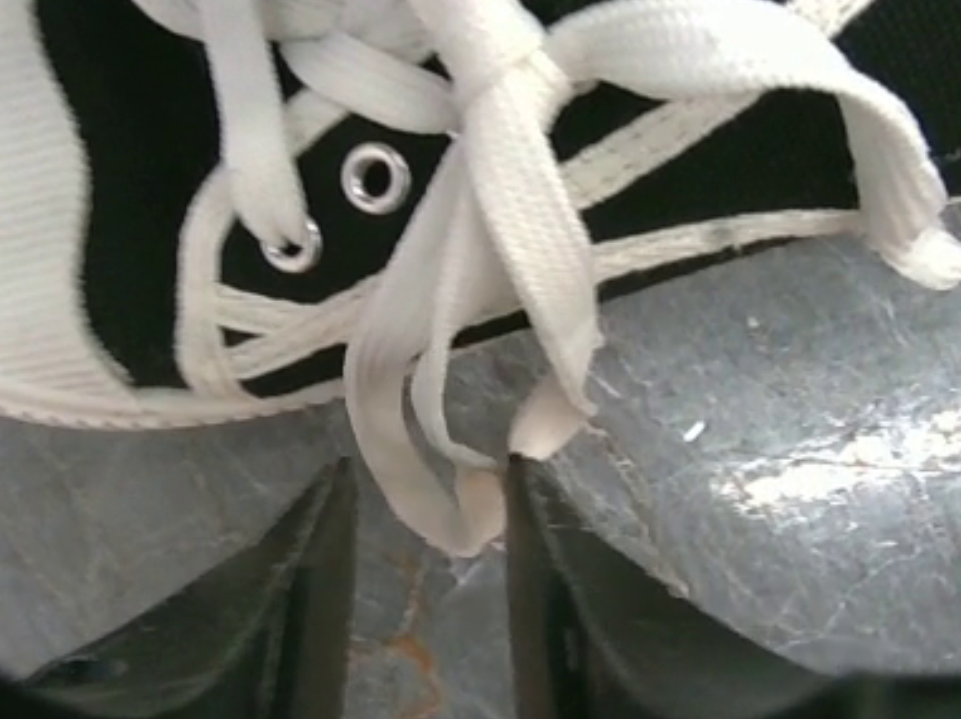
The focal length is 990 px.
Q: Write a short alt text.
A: Gripper fingers near the loose laces of a black and white shoe.
Q: Give the straight-line distance between the knot seen at (490, 69) and the tool tip. Measure in m. Roughly is fine.
A: Estimated at 0.07 m.
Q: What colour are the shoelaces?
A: White
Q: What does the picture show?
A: A close-up of a black shoe with white laces tied in a bow, on a scuffed grey surface, with two dark gripper fingers reaching in from the bottom edge.
